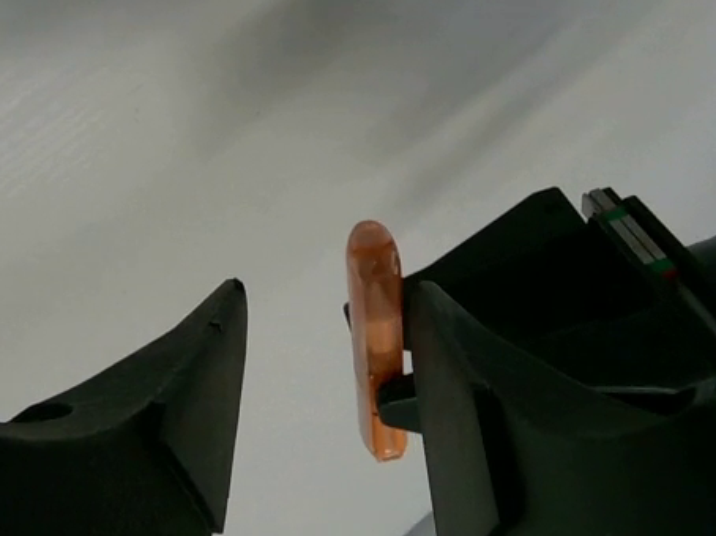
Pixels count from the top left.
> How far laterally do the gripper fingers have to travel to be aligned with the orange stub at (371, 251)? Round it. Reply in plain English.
For the fingers to line up with the orange stub at (371, 251), the hand should shift 1 cm to the right.
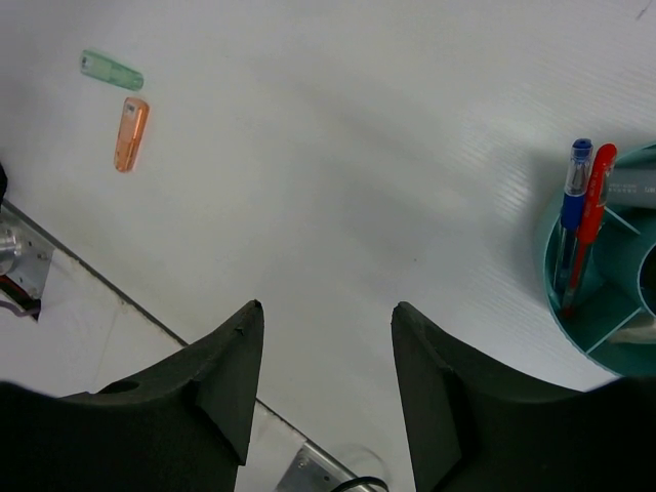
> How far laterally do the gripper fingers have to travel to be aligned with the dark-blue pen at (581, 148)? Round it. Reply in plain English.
For the fingers to line up with the dark-blue pen at (581, 148), the hand should shift 12 cm to the right.
